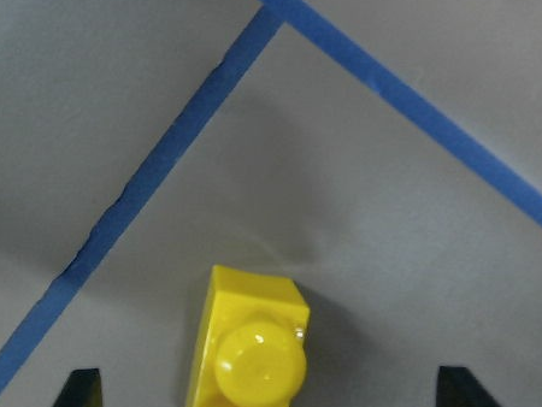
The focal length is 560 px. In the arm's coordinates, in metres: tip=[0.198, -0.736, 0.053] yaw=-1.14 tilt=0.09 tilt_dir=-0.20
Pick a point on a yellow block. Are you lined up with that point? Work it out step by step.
Yellow block: at (247, 372)
Where the gripper would land: (269, 368)
Error right in the image ≈ -0.007 m
Error up in the image ≈ -0.001 m
Image right, in the arm's axes = (cos(yaw), sin(yaw)) = (cos(-1.14), sin(-1.14)) = (0.418, -0.909)
Image up, in the arm's axes = (-sin(yaw), cos(yaw)) = (0.909, 0.418)
Move = error right × image right + error up × image up = -0.007 × (0.418, -0.909) + (-0.001) × (0.909, 0.418) = (-0.004, 0.006) m
New position = tip + move = (0.198, -0.736) + (-0.004, 0.006) = (0.194, -0.730) m
Distance to move = √((-0.004)² + 0.006²) = 0.007 m
Lined up (within 0.02 m)? 0.007 < 0.02, so yes
